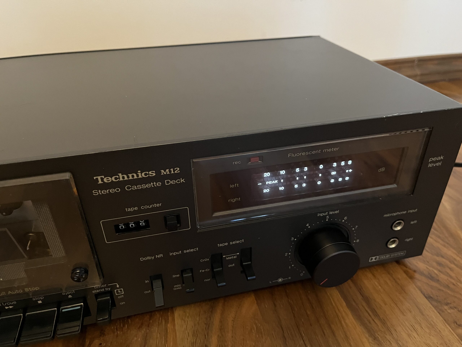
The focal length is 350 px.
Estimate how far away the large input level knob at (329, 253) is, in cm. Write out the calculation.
Edge pixels: (316, 230), (341, 284)
Actual size ≈ 3.6 cm
Apparent size = √((341 − 316)² + (284 − 230)²) = 60 px
Distance = focal length × actual size ÷ apparent size = 350 × 3.6 ÷ 60 = 21.0 cm
